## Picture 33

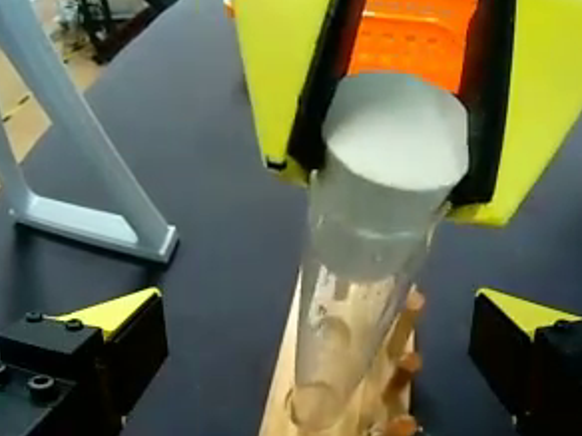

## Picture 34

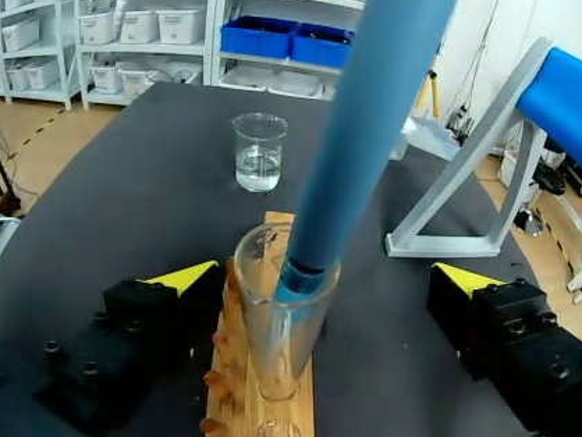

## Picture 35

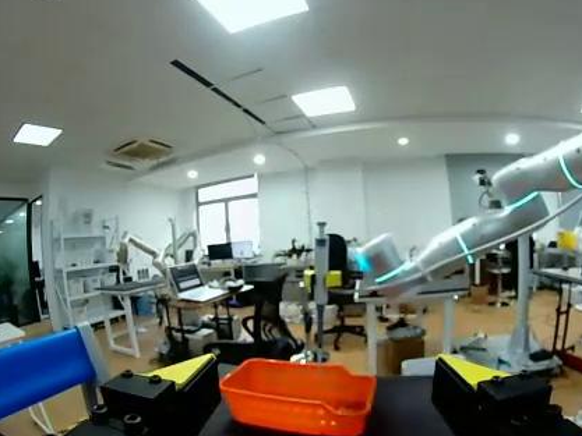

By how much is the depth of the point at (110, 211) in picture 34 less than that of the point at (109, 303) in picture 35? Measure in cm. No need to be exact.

386 cm

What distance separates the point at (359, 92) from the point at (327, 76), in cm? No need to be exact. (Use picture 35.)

52 cm

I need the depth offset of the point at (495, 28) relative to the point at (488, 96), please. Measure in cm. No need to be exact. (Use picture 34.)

-44 cm

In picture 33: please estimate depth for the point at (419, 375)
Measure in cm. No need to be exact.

24 cm

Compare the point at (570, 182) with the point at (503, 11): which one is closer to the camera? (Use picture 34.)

the point at (503, 11)

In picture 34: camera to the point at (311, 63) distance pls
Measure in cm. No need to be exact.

148 cm

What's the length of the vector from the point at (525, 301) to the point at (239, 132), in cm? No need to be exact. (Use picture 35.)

382 cm

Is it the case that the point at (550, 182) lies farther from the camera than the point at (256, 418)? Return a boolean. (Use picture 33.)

true

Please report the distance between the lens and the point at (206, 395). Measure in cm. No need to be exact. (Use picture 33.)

24 cm

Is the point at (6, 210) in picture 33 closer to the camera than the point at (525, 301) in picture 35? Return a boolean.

true

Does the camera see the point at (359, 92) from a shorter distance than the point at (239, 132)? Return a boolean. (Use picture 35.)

true

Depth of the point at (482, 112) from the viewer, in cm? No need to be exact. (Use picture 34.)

215 cm

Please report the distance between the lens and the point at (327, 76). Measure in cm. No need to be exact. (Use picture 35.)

262 cm

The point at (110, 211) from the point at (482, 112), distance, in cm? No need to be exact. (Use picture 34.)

285 cm

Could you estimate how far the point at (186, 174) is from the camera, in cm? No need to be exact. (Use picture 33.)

35 cm

